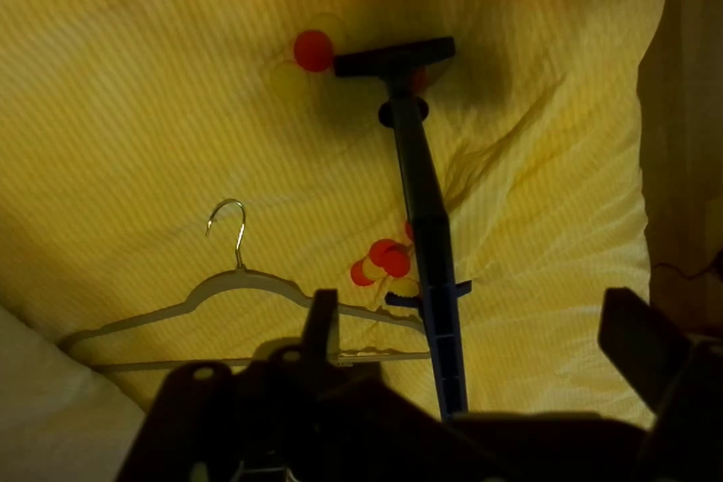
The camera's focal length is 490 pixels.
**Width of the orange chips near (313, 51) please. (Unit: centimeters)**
3.2 cm.

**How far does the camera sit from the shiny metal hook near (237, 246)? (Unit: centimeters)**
48.5 cm.

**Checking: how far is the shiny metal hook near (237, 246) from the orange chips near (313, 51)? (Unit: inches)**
7.9 in.

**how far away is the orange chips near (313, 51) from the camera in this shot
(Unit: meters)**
0.391 m.

